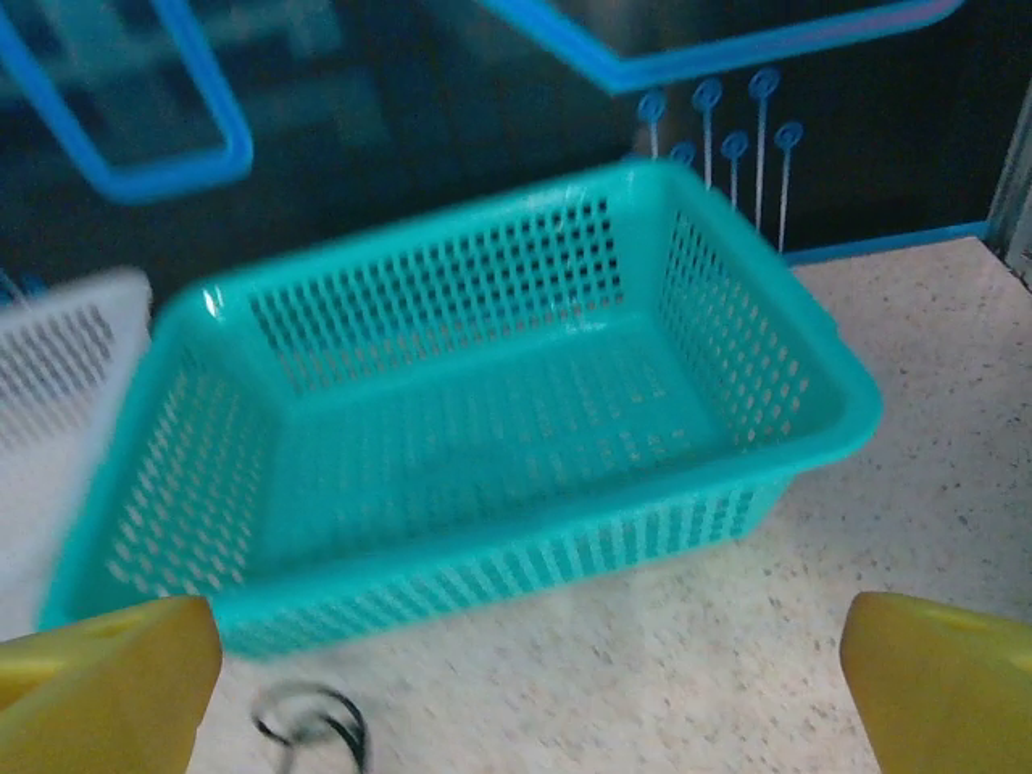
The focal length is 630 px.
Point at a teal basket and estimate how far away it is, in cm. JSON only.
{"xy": [568, 379], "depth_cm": 43.1}
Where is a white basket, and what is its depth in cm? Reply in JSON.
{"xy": [73, 342], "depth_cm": 46.5}
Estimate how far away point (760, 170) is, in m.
0.455
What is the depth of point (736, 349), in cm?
33.7
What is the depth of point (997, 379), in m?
0.361
